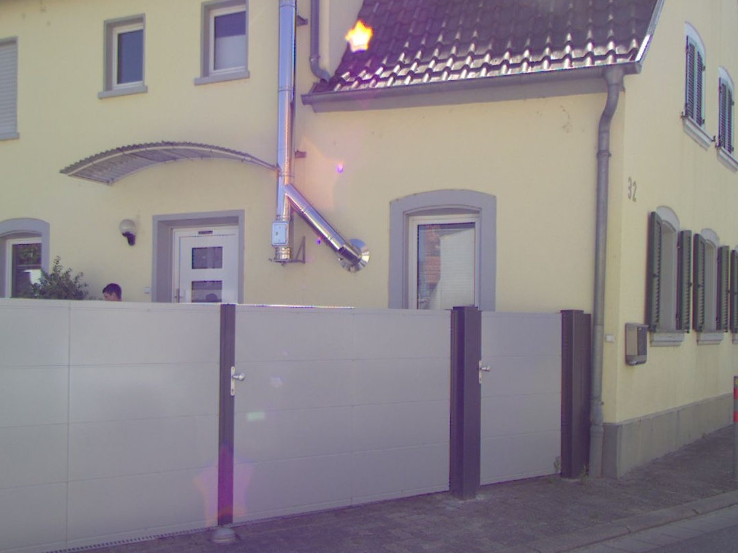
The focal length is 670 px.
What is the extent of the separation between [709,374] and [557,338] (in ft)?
16.2

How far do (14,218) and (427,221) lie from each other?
5.75 metres

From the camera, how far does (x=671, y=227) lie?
8815 mm

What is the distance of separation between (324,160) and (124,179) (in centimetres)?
273

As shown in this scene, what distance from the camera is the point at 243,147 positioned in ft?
23.8

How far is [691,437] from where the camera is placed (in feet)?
29.3

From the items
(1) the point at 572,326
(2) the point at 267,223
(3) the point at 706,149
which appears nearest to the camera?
(1) the point at 572,326

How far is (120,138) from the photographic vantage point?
24.7 ft

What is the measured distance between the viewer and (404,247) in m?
7.73

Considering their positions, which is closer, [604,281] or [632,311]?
[604,281]

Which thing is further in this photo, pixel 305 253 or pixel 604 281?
pixel 305 253

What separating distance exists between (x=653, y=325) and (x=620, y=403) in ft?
3.86

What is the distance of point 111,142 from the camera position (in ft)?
25.1

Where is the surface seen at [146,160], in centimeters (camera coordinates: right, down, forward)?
(-287, -144, 848)

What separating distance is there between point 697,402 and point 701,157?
329 centimetres

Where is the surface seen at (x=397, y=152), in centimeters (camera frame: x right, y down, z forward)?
(30, -133, 767)

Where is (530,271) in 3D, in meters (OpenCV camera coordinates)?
(1.65, -0.05, 7.18)

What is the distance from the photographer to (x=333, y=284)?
7.74 meters

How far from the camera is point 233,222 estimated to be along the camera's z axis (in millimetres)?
8274

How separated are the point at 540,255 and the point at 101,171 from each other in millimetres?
5570

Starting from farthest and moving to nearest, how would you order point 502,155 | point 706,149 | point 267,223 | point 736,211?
1. point 736,211
2. point 706,149
3. point 267,223
4. point 502,155

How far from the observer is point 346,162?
7.84m
